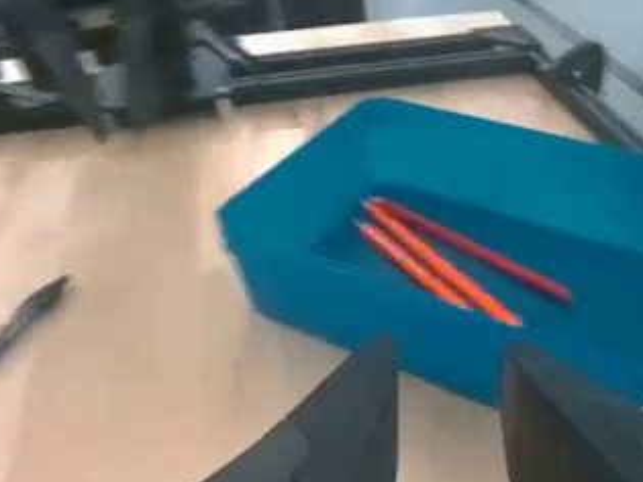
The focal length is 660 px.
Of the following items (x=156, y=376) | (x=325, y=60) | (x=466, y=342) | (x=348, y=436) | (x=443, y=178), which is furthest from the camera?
(x=325, y=60)

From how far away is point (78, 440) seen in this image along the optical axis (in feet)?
1.135

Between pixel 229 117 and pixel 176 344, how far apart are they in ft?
0.968

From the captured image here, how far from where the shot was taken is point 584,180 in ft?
1.402

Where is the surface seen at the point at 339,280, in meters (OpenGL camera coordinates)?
(0.010, -0.021, -0.342)

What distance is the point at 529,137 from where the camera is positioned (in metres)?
0.434

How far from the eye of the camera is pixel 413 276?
1.368 feet

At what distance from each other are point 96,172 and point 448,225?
29.5cm

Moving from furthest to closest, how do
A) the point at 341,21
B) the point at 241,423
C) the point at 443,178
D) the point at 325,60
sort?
1. the point at 341,21
2. the point at 325,60
3. the point at 443,178
4. the point at 241,423

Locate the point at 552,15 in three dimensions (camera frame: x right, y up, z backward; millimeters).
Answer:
(1147, 1118, -3207)

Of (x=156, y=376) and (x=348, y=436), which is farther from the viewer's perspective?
(x=156, y=376)

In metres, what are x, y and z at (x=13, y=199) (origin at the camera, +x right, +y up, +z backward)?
(-0.239, 0.032, -0.544)

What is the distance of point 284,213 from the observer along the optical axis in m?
0.429

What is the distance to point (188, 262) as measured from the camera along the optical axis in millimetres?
459

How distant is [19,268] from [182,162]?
0.160 metres

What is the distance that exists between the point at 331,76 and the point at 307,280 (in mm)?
344

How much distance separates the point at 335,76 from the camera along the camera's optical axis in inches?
25.59

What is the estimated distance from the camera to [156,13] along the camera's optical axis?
363mm

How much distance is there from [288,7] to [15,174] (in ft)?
6.599

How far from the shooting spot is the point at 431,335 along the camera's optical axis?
0.328 meters

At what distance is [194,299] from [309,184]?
105 millimetres

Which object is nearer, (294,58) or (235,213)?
(235,213)

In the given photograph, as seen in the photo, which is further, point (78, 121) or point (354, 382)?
point (78, 121)
